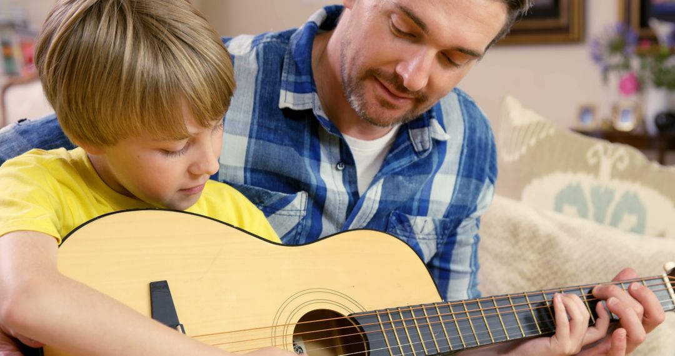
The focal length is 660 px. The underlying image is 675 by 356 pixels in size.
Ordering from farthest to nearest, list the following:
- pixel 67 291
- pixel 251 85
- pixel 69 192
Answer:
pixel 251 85 → pixel 69 192 → pixel 67 291

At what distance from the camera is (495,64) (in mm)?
3535

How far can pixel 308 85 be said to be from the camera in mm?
1330

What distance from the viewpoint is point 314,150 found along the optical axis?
52.5 inches

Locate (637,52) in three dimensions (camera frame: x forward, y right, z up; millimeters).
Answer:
(3082, 1409, 591)

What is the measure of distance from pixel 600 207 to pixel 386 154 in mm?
546

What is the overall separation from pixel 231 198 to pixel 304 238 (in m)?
0.23

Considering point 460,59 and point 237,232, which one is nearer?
point 237,232

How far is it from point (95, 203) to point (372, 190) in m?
0.59

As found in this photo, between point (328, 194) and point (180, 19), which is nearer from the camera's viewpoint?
point (180, 19)

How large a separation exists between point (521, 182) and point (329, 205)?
601 mm

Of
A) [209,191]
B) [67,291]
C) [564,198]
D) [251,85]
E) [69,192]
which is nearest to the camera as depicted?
[67,291]

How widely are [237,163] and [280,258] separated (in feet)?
1.17

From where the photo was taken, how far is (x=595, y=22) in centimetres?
323

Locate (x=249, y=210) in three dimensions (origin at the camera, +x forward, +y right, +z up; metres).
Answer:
(1.15, -0.15, -0.06)

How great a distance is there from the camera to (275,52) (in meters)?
1.38

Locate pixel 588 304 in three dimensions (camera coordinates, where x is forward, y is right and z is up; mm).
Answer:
(1204, 460, -232)

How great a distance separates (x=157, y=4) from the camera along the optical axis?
925 mm

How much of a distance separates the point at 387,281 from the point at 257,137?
0.42 metres

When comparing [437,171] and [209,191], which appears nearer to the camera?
[209,191]

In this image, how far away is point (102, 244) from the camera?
33.6 inches

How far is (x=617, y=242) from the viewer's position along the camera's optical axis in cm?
140

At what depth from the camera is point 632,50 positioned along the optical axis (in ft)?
9.75
